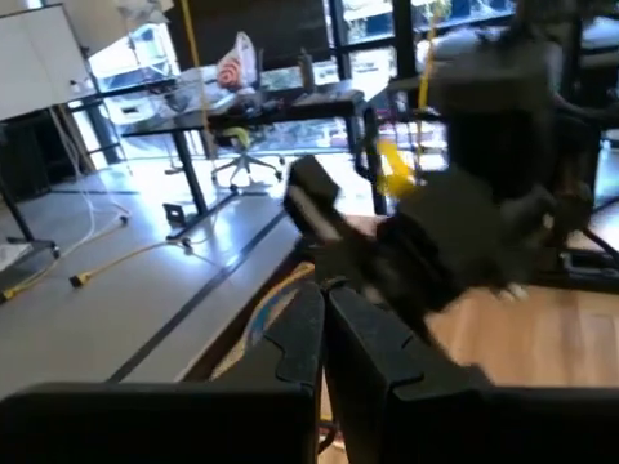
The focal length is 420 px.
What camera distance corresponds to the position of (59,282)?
265.8cm

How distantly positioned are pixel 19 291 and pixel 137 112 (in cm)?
144.6

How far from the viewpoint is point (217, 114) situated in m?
2.295

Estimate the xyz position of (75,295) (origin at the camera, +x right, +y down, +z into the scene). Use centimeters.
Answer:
(-145.8, 39.7, 247.1)

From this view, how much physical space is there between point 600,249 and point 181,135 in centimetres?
267.3

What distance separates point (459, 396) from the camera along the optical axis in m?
0.041

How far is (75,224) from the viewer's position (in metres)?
3.521

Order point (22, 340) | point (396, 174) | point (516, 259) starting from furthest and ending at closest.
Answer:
point (22, 340), point (396, 174), point (516, 259)

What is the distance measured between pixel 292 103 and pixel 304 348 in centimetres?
207.3

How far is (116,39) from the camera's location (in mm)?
3546

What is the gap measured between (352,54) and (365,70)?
14.9 cm

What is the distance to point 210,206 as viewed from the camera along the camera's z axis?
3.287m

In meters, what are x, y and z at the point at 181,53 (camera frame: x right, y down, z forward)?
(-1.098, -1.521, 3.473)

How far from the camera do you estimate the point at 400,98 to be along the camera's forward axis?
99.8 cm

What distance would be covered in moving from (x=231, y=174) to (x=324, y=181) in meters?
3.457

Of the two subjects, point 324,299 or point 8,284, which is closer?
point 324,299

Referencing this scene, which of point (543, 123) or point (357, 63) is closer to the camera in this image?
point (543, 123)

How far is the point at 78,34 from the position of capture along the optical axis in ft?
11.719

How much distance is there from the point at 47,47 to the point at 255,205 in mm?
2351

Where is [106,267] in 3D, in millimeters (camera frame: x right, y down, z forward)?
(-1390, 242, 2736)

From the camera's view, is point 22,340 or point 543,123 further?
point 22,340

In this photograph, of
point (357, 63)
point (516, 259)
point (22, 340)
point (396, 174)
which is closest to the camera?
point (516, 259)

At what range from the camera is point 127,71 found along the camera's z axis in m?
3.658
